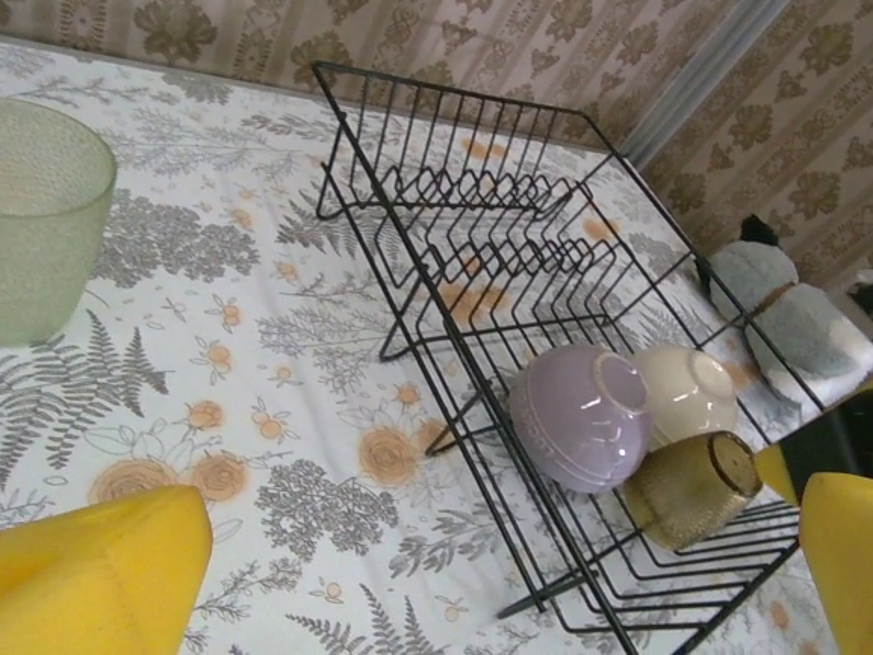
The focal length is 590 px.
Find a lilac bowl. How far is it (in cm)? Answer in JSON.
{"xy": [577, 404], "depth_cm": 40.5}
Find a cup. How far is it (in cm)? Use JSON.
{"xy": [698, 481], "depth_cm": 40.7}
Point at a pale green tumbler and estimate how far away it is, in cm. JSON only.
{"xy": [58, 170], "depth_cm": 30.3}
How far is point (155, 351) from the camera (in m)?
0.358
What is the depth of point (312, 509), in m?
0.347
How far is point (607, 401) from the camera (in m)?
0.405
